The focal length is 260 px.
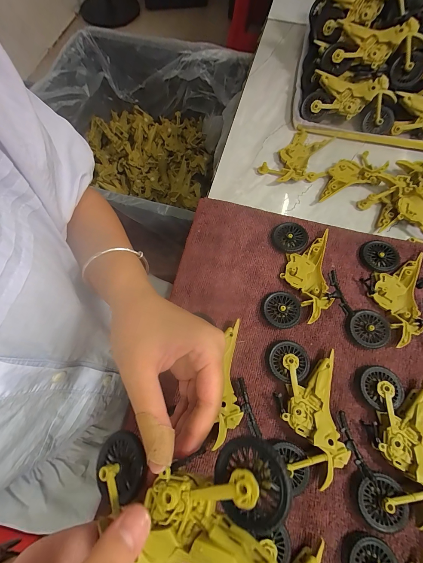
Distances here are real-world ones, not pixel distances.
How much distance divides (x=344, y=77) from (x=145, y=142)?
0.53m

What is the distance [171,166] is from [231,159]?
0.44 meters

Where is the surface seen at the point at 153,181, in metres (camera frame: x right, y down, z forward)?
(-0.148, -0.258, 0.659)

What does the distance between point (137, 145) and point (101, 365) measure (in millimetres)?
603

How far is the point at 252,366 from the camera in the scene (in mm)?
244

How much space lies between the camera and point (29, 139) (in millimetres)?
170

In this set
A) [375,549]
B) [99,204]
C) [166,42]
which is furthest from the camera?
[166,42]

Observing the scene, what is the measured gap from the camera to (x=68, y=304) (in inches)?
8.32

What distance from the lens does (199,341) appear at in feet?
0.53

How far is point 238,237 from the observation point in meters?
0.29

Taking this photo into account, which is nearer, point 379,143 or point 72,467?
point 72,467

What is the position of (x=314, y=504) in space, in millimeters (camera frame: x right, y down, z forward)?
(83, 179, 207)

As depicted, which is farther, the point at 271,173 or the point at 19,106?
the point at 271,173

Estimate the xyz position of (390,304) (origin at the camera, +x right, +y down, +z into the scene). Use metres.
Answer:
(0.179, 0.023, 0.257)

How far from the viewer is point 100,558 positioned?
11.2 cm

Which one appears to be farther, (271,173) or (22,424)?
(271,173)

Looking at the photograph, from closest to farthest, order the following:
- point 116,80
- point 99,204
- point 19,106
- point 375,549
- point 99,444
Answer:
point 19,106, point 375,549, point 99,204, point 99,444, point 116,80

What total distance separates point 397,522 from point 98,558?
21.3cm

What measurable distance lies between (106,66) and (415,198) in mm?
727

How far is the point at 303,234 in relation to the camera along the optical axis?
0.28 m

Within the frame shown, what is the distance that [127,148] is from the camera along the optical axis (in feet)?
2.22

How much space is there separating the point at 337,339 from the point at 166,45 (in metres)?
0.69

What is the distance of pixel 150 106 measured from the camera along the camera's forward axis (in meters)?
0.71
